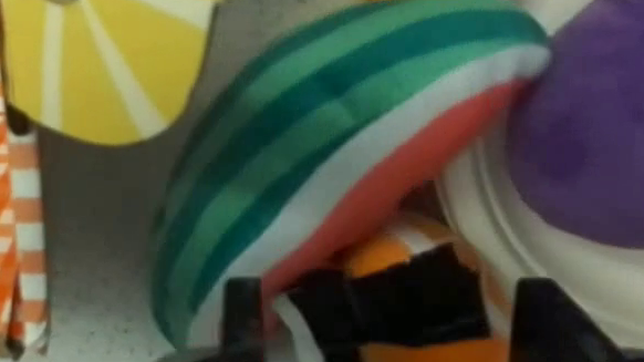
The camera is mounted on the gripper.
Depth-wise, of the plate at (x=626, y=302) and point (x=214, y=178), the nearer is point (x=214, y=178).
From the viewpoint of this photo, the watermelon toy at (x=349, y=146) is 0.181 m away.
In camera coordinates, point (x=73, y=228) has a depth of 0.252 m.
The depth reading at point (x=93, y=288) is 0.259 m.
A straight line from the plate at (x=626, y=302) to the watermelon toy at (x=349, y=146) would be 0.121 m long.
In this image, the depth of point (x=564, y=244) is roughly 0.249 m.
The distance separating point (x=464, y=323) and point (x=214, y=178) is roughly 0.070 m.
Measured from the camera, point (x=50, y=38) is 0.128 m away.
